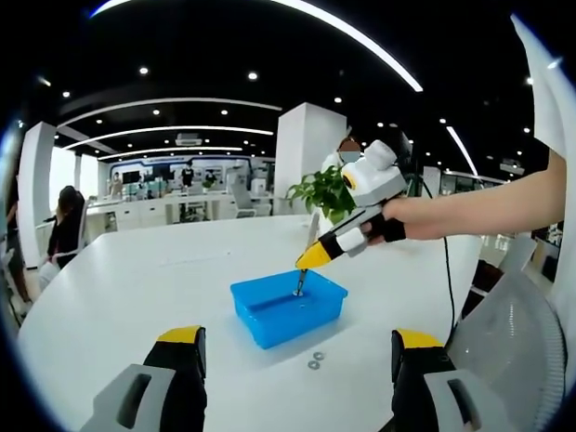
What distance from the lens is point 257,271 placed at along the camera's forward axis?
1.608 ft

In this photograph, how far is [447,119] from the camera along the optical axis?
2182 mm

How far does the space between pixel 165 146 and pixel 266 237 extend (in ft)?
17.119

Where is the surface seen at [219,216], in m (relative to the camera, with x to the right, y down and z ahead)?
(-1.004, 0.000, 2.762)

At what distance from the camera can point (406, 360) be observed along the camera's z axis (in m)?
0.058

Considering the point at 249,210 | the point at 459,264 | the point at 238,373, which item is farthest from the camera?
the point at 249,210

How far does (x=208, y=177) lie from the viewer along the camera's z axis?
4.799 metres

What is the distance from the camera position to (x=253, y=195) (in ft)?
10.687

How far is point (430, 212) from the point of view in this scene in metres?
0.197

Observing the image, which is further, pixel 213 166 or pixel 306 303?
pixel 213 166

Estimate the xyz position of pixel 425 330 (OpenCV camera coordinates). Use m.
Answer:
(0.246, 0.199, 0.240)

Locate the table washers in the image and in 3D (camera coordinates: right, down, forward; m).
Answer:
[315, 363], at (0.034, 0.196, 0.205)

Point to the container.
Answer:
(287, 307)

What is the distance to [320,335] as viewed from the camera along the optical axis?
0.862ft

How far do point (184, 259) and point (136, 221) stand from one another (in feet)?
7.028

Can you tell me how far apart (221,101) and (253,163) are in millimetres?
2040

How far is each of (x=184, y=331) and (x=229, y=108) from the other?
4403mm

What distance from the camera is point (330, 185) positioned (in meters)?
0.750

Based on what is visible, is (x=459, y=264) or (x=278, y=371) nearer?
(x=278, y=371)

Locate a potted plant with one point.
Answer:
(327, 193)
